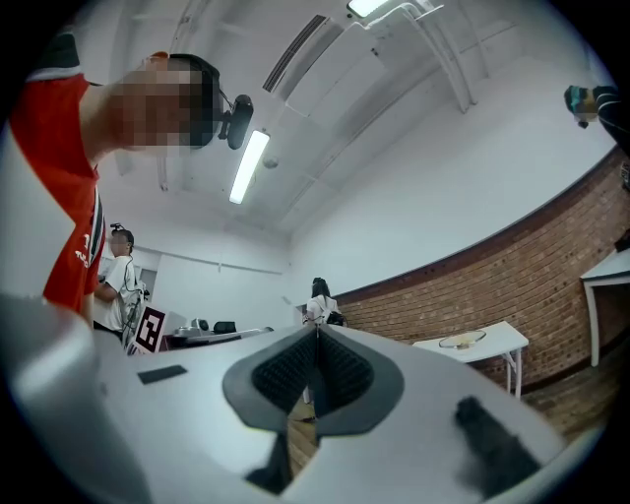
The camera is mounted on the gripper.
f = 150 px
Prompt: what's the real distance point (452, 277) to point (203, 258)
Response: 3.57 meters

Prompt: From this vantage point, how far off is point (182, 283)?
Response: 1.94 meters

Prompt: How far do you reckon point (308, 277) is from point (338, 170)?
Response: 1.95 meters

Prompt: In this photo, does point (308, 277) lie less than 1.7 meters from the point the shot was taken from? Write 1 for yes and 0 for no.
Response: 0

